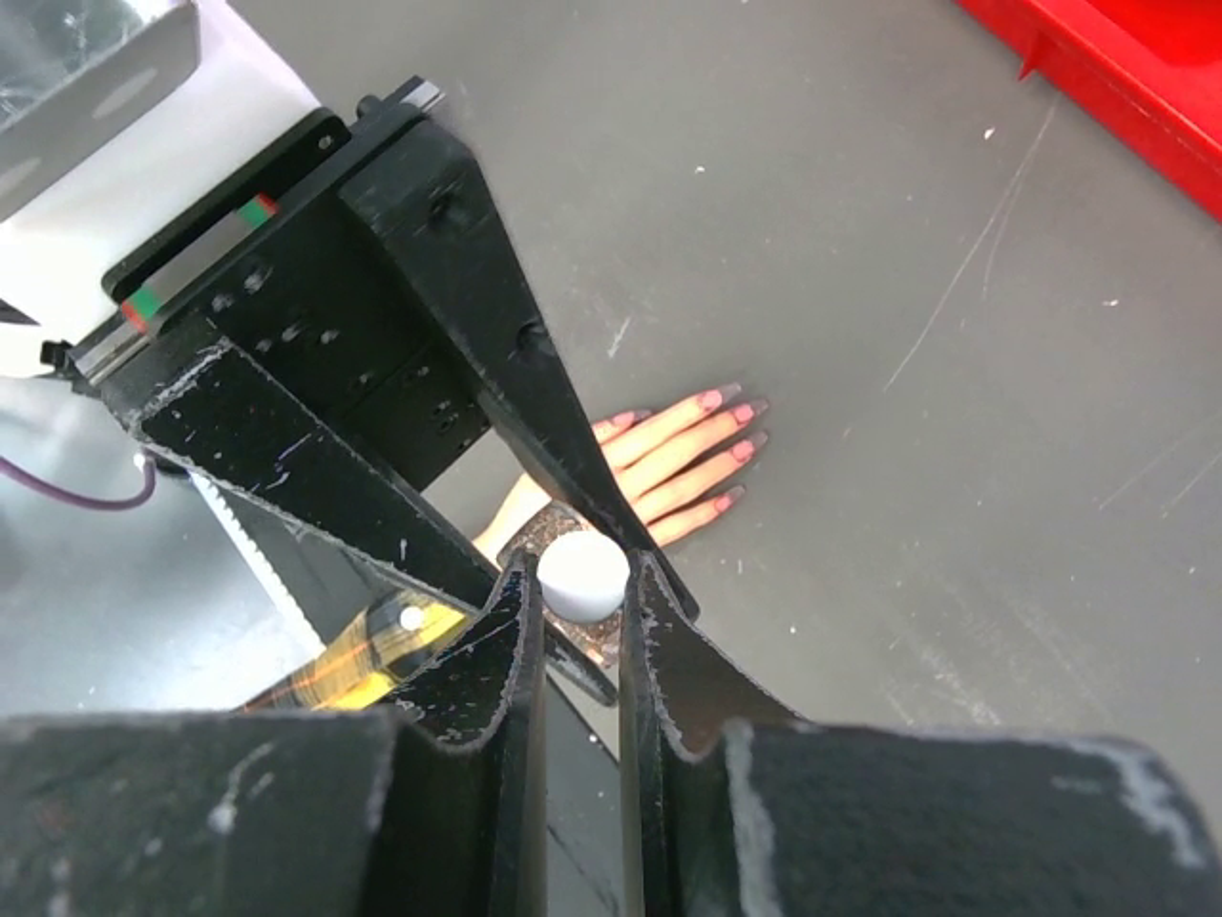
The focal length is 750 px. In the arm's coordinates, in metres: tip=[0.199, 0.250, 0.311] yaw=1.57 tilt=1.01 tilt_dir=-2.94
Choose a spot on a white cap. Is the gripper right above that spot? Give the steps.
White cap: pixel (583, 564)
Where the gripper would land: (755, 552)
Error right in the image ≈ 0.006 m, ignoring height (the point only appears left of the landing spot because of the viewpoint)
Error up in the image ≈ 0.001 m
Image right, in the arm's axes = (cos(yaw), sin(yaw)) = (cos(1.57), sin(1.57)) = (0.001, 1.000)
Image up, in the arm's axes = (-sin(yaw), cos(yaw)) = (-1.000, 0.001)
Move = error right × image right + error up × image up = 0.006 × (0.001, 1.000) + 0.001 × (-1.000, 0.001) = (-0.001, 0.006) m
Goal = tip + move = (0.199, 0.250) + (-0.001, 0.006) = (0.198, 0.256) m
Distance to move = √((-0.001)² + 0.006²) = 0.006 m
Lined up (within 0.02 m)? 0.006 < 0.02, so yes
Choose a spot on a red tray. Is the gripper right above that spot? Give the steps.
Red tray: pixel (1138, 62)
Where the gripper would land: (755, 552)
Error right in the image ≈ 0.176 m
Error up in the image ≈ 0.211 m
Image right, in the arm's axes = (cos(yaw), sin(yaw)) = (cos(1.57), sin(1.57)) = (0.001, 1.000)
Image up, in the arm's axes = (-sin(yaw), cos(yaw)) = (-1.000, 0.001)
Move = error right × image right + error up × image up = 0.176 × (0.001, 1.000) + 0.211 × (-1.000, 0.001) = (-0.211, 0.176) m
Goal = tip + move = (0.199, 0.250) + (-0.211, 0.176) = (-0.012, 0.426) m
Distance to move = √((-0.211)² + 0.176²) = 0.275 m
Lined up (within 0.02 m)? 0.275 ≥ 0.02, so no
